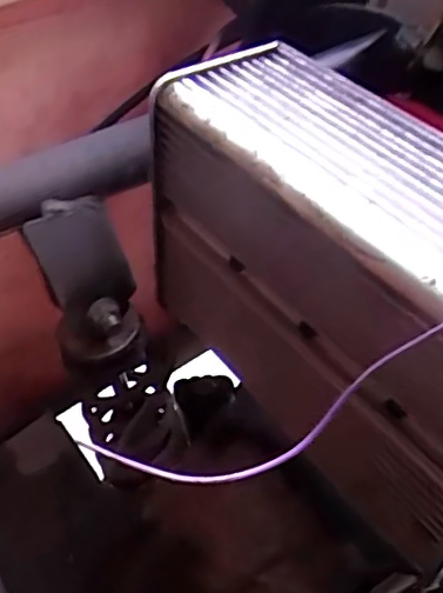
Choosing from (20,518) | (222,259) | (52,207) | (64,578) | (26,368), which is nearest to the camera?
(222,259)

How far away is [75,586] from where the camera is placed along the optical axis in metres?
0.36

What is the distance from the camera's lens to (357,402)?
21.5 centimetres

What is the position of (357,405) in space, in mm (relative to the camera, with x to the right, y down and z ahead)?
(42, 35, 216)

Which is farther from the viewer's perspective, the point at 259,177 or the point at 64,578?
the point at 64,578

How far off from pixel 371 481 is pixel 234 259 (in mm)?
91

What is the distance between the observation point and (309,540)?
1.009 ft

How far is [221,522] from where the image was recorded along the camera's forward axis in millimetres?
318

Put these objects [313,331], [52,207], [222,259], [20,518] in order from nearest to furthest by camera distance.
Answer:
[313,331] → [222,259] → [52,207] → [20,518]

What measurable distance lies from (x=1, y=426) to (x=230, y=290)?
0.33 metres

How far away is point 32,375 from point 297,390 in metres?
0.28

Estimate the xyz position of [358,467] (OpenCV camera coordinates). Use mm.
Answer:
(46, 58, 229)

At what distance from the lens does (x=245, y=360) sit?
273mm

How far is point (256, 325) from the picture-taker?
255 millimetres

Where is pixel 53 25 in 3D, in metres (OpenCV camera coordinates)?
(-0.080, -0.125, 0.344)

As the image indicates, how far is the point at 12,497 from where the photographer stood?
41.2 centimetres

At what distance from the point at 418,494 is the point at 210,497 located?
147 millimetres

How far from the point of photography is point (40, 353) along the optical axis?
455mm

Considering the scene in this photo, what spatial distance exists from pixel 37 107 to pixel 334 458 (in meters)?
0.24

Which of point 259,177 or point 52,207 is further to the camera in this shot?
point 52,207

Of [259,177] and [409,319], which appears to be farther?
[259,177]

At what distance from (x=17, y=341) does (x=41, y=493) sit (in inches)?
3.93

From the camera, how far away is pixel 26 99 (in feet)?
1.20
